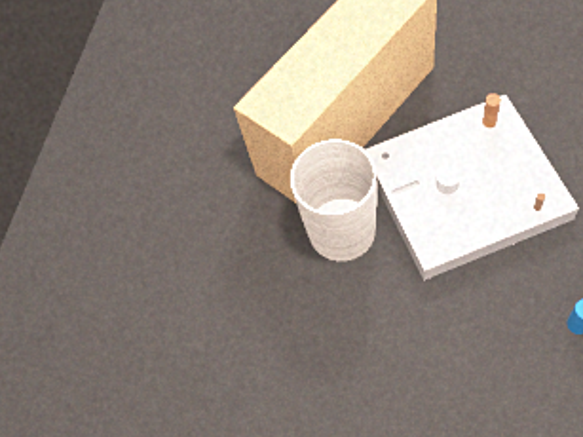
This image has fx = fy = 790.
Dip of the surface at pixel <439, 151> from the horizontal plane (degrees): 0
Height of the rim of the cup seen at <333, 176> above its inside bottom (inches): 4
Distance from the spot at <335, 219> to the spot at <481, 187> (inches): 6
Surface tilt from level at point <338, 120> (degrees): 90
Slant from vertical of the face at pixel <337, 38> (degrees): 90
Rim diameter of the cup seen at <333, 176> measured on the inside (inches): 3
